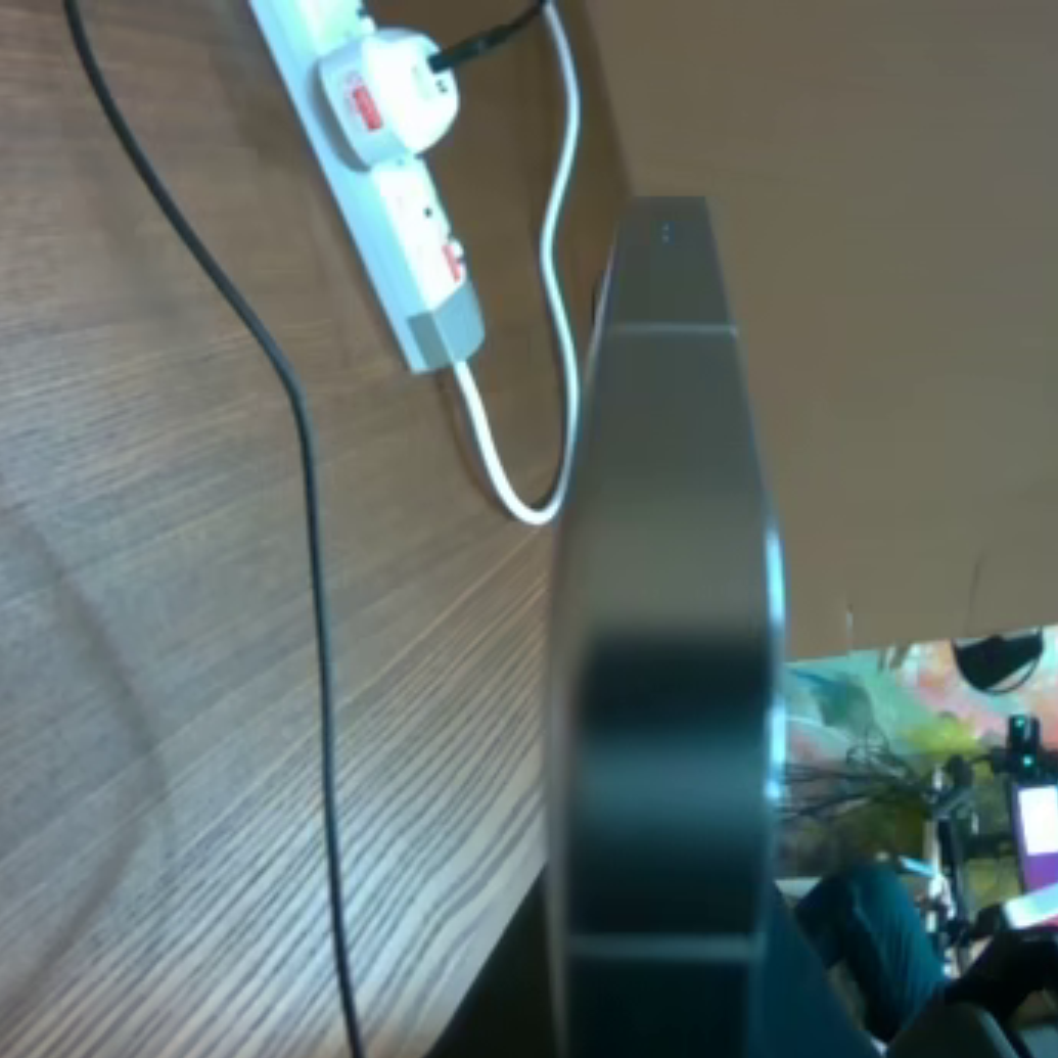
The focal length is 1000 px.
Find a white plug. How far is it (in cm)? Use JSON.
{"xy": [394, 102], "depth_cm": 41.7}
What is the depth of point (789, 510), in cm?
91.4
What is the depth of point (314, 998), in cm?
38.2
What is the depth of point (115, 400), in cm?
33.0
